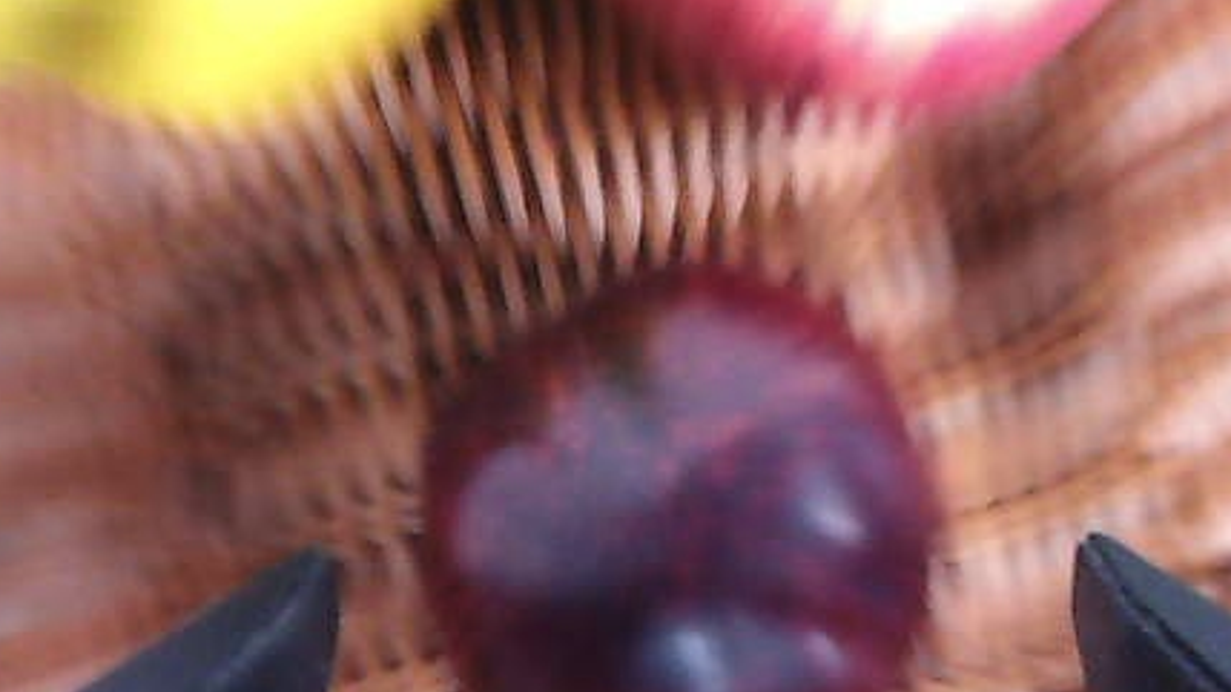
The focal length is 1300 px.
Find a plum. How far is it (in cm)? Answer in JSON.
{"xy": [678, 535], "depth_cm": 13.2}
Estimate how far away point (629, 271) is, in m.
0.20
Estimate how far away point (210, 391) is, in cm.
18.9
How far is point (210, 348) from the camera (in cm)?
18.9
